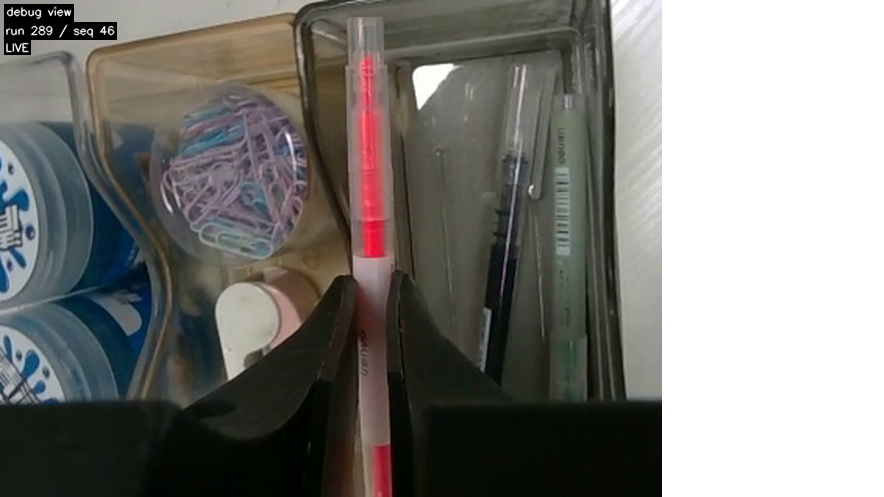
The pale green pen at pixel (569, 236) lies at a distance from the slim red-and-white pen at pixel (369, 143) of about 9.0 centimeters.
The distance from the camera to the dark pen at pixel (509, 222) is 21.2 centimeters.
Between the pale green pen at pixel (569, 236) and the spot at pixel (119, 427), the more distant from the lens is the pale green pen at pixel (569, 236).
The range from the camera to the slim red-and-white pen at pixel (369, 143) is 14.6 centimeters.
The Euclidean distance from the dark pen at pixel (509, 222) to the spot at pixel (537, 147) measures 2.8 centimeters.
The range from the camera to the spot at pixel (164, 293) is 23.3 centimeters.
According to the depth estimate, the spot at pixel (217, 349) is 26.1 centimeters from the camera.
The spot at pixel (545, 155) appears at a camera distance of 20.6 centimeters.
